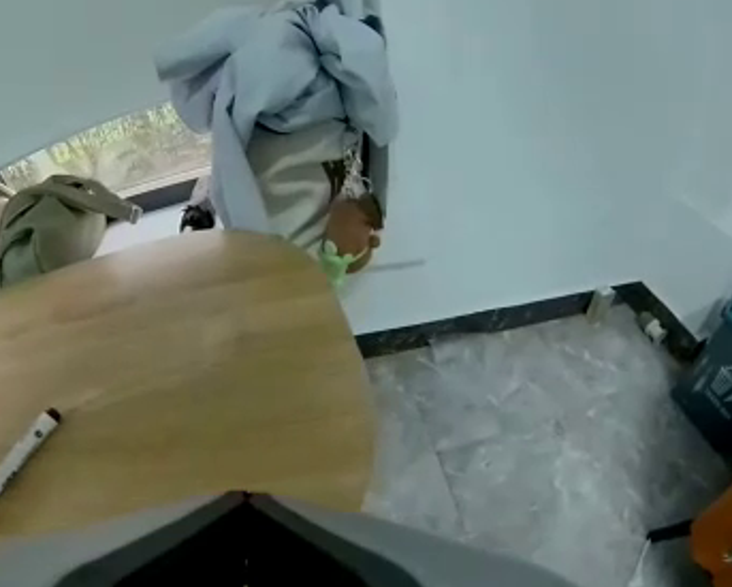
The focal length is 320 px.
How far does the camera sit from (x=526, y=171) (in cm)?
62.5

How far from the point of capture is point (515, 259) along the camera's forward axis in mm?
764

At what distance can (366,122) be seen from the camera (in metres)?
0.367

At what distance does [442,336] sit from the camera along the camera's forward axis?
85.0cm

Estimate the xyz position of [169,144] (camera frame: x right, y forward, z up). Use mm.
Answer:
(-522, 769, 449)

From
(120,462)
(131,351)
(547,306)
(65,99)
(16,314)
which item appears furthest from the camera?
(547,306)

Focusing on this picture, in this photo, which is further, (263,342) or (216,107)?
(216,107)

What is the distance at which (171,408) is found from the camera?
20.3cm

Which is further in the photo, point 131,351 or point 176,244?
point 176,244

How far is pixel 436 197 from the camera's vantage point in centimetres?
59.3

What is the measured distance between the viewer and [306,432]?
20.1cm

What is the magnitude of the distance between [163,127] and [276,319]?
2.692 feet

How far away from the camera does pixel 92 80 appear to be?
0.430m

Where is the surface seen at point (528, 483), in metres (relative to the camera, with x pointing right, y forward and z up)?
(0.350, 0.597, -0.361)

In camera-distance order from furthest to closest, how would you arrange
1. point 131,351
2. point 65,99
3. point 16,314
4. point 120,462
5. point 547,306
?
point 547,306, point 65,99, point 16,314, point 131,351, point 120,462

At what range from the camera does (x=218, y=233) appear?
1.369 feet

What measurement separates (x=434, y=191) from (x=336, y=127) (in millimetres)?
230

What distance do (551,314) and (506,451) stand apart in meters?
0.459

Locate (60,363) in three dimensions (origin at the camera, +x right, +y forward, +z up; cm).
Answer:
(-30.2, 22.2, -6.6)

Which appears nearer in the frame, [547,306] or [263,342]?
[263,342]

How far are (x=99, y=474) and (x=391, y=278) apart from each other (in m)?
0.600

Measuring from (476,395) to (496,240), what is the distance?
344 millimetres

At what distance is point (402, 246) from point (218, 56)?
44.0cm
